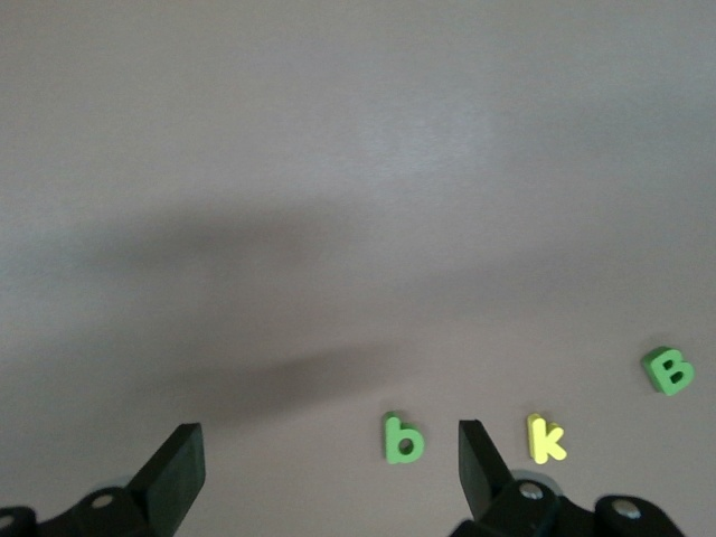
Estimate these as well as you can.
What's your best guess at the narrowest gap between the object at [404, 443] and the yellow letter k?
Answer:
Around 0.07 meters.
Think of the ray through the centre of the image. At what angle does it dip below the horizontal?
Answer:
Around 79°.
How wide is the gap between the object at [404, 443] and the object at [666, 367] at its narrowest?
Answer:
Around 0.16 meters.
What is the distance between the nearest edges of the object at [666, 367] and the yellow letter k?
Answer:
Around 0.07 meters.
